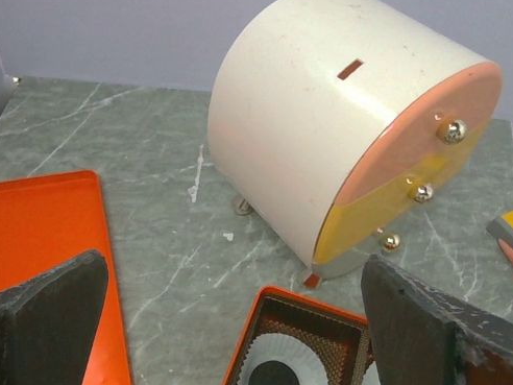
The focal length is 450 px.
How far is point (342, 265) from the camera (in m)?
0.451
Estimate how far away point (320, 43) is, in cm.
36.3
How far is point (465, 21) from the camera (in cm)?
61.5
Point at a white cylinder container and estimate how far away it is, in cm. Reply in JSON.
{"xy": [351, 95], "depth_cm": 33.4}
